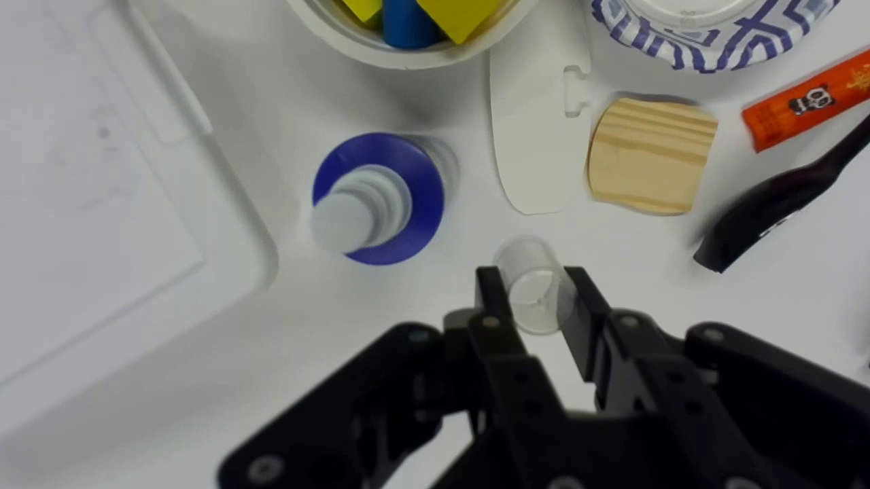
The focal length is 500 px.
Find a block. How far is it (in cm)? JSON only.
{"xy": [649, 156], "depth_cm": 30.7}
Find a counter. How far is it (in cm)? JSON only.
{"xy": [359, 306], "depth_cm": 34.8}
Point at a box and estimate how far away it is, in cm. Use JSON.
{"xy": [116, 184], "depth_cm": 21.6}
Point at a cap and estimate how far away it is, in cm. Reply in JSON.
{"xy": [535, 292], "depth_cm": 15.7}
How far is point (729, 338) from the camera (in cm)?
11.8
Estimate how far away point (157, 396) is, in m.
0.376
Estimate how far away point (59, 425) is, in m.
0.388
